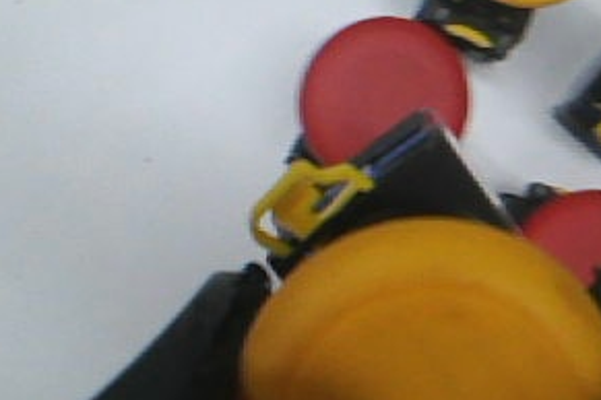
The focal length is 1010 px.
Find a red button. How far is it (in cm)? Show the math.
Location: (385, 69)
Edges: (301, 103), (464, 65)
Apparent size = sqrt((464 - 301)^2 + (103 - 65)^2) = 167 px
Real size: about 3.7 cm
Distance = focal length * real size / apparent size = 1010 * 3.7 / 167 = 22.4 cm
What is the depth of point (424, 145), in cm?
14.0
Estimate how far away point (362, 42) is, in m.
0.22
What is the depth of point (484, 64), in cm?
30.0
